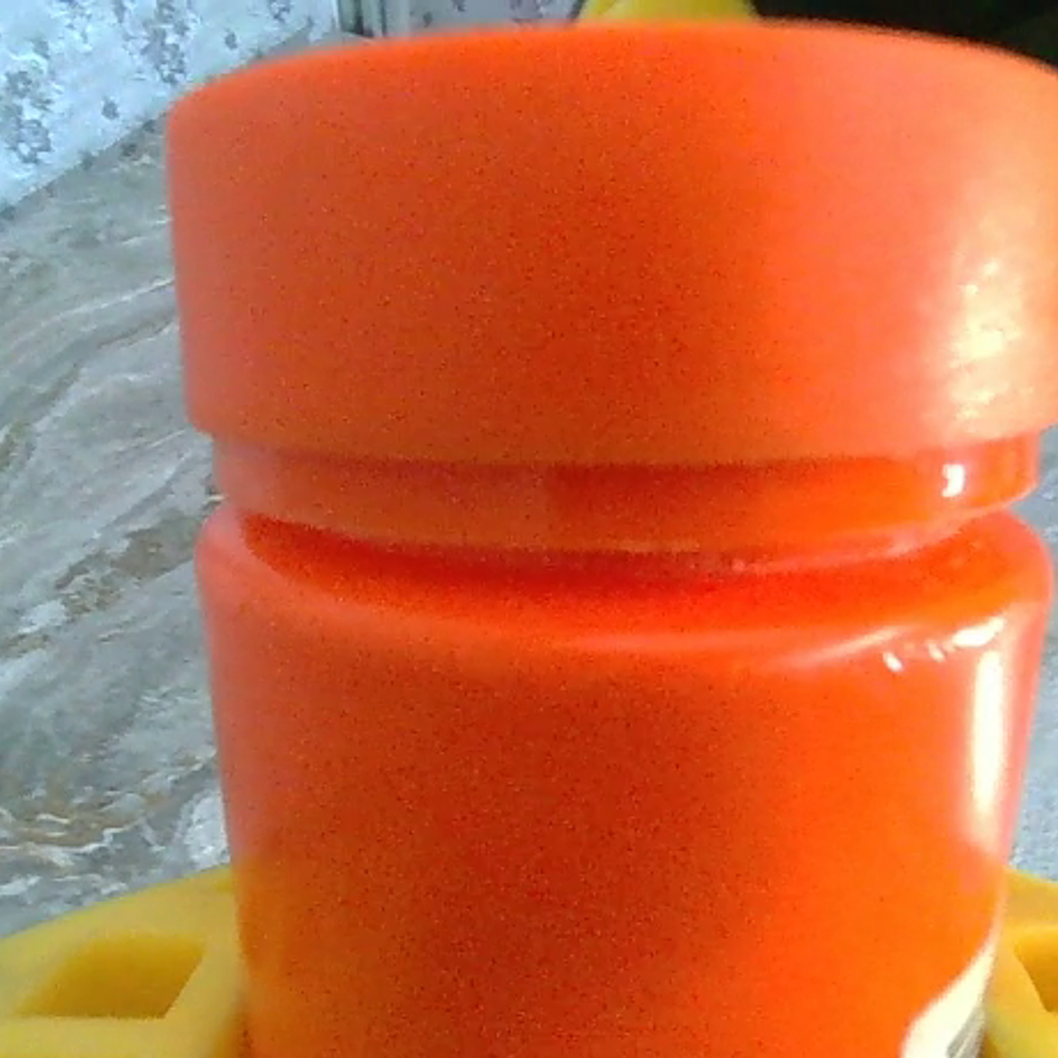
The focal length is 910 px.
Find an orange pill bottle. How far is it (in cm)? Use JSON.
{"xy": [629, 357], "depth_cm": 4.4}
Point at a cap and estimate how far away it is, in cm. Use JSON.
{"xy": [629, 242], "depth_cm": 4.3}
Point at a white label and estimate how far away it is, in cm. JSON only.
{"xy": [944, 1040], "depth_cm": 5.7}
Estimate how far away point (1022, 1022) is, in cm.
6.0
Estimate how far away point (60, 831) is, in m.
0.29
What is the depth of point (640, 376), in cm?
4.5
